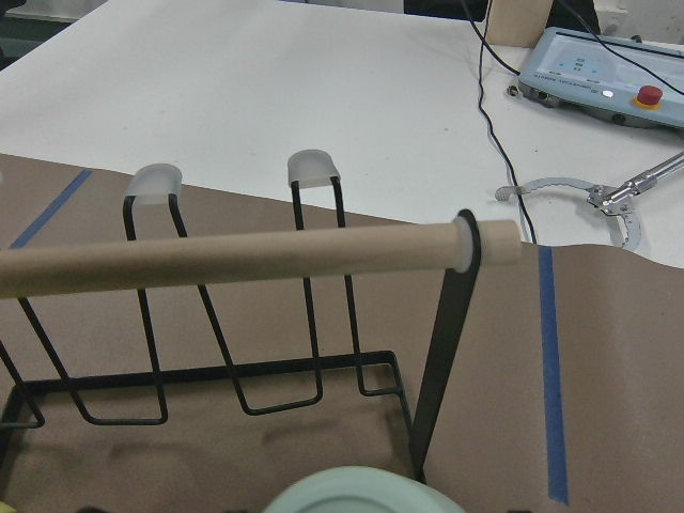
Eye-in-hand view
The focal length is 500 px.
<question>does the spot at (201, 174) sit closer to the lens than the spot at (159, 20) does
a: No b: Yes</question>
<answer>b: Yes</answer>
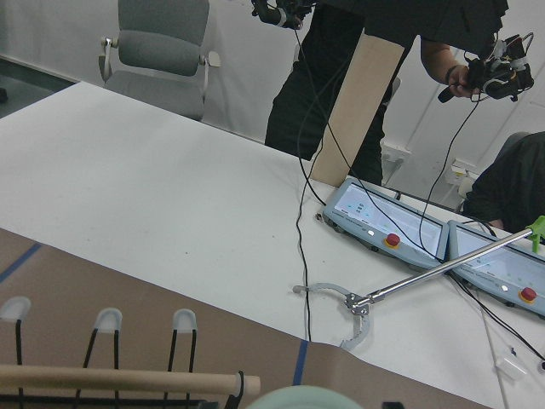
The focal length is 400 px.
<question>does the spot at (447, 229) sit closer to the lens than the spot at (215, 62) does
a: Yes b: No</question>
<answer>a: Yes</answer>
